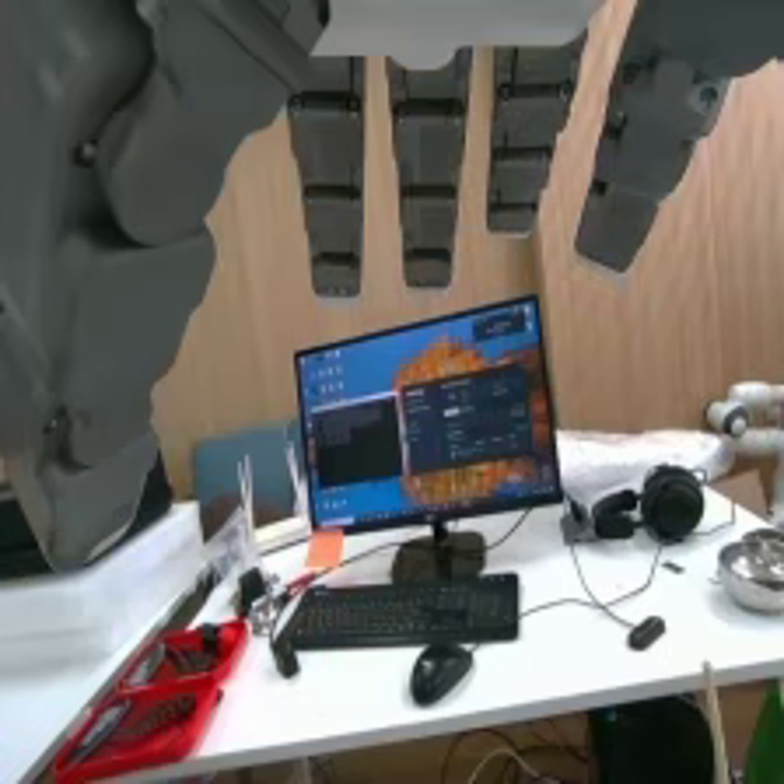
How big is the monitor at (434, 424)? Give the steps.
Physical size ≈ 54.0 cm
Opposite edges: (305, 442), (551, 408)
Size in the image = √((551 - 305)² + (442 - 408)²) = 248 px
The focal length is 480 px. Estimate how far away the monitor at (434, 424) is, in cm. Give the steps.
Depth = focal length × physical size / size in the image = 480 × 54.0 / 248 = 104.5 cm
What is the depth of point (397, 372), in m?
1.052
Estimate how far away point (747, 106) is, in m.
2.395
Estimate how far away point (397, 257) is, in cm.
272.2
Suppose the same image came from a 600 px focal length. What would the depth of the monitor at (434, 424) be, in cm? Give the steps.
Depth = focal length × physical size / size in the image = 600 × 54.0 / 248 = 130.6 cm
